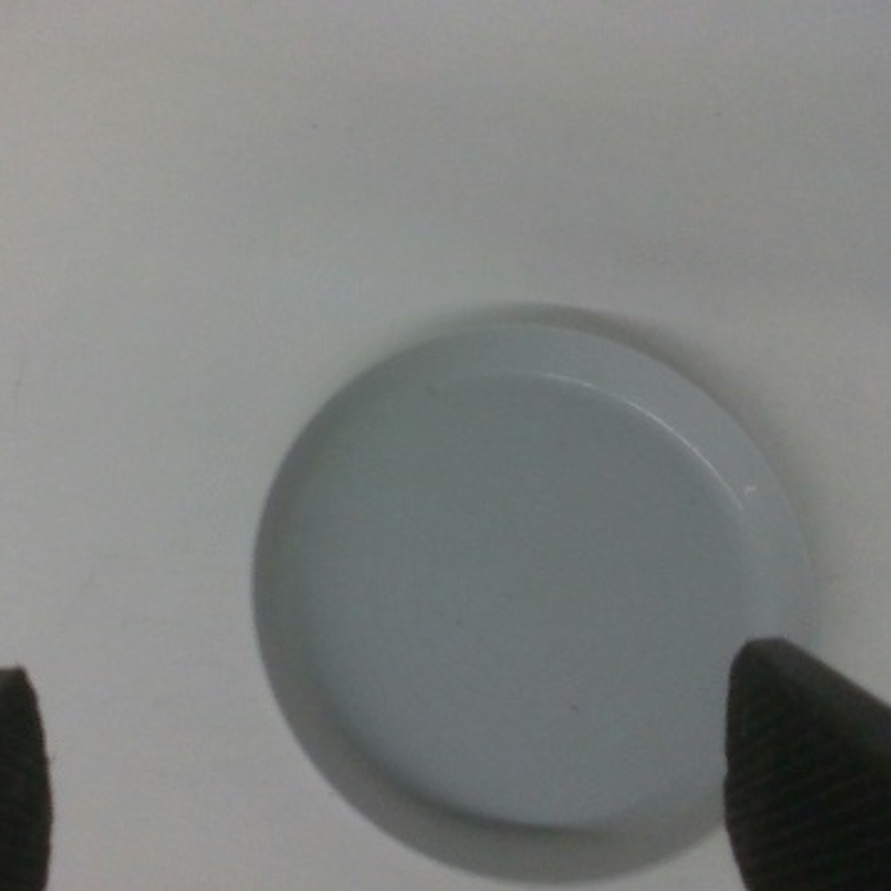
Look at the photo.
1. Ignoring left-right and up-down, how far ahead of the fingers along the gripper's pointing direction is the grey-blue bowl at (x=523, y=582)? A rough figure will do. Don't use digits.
twenty-three centimetres
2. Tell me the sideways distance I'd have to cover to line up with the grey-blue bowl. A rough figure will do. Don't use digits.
five centimetres to the right
